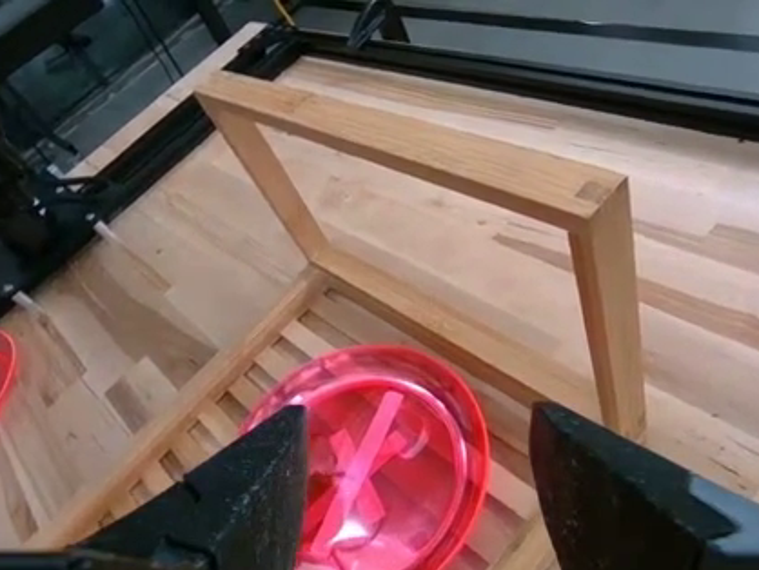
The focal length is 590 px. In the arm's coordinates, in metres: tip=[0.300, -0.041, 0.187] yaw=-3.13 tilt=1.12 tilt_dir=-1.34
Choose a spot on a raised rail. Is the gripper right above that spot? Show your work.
Raised rail: pixel (407, 167)
Going straight down, the gripper lands: below the image
Error right in the image: about -0.009 m
Error up in the image: about 0.131 m
Image right, in the arm's axes = (cos(yaw), sin(yaw)) = (cos(-3.13), sin(-3.13)) = (-1.000, -0.012)
Image up, in the arm's axes = (-sin(yaw), cos(yaw)) = (0.012, -1.000)
Move = error right * image right + error up * image up = -0.009 * (-1.000, -0.012) + 0.131 * (0.012, -1.000) = (0.011, -0.131) m
Goal = tip + move = (0.300, -0.041) + (0.011, -0.131) = (0.311, -0.172) m
Distance to move = sqrt(0.011^2 + (-0.131)^2) = 0.131 m
Lined up (within 0.02 m)? 0.131 >= 0.02, so no
